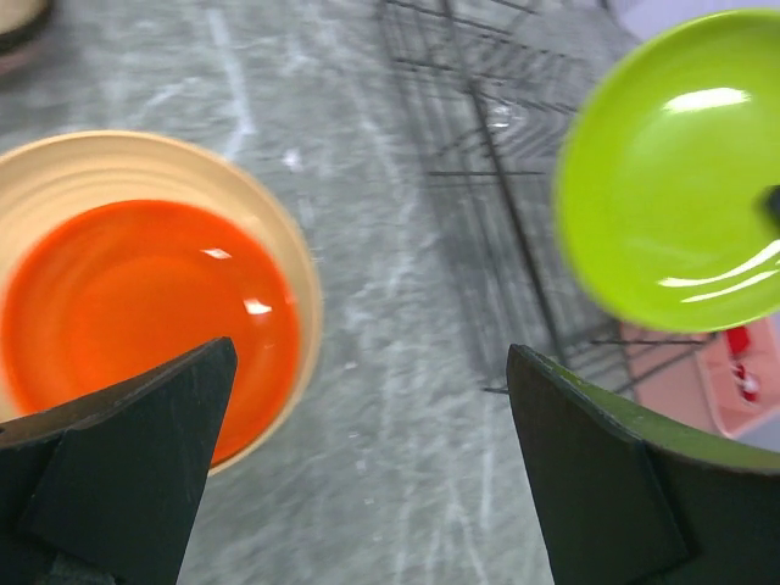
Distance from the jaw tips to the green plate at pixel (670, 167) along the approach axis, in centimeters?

Around 12.3 centimeters

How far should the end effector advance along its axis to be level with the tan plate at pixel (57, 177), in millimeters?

Around 130 millimeters

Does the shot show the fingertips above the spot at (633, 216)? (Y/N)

N

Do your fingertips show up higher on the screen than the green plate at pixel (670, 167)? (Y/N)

N

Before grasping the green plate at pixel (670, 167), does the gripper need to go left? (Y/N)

N

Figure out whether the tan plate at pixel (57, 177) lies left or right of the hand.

Left

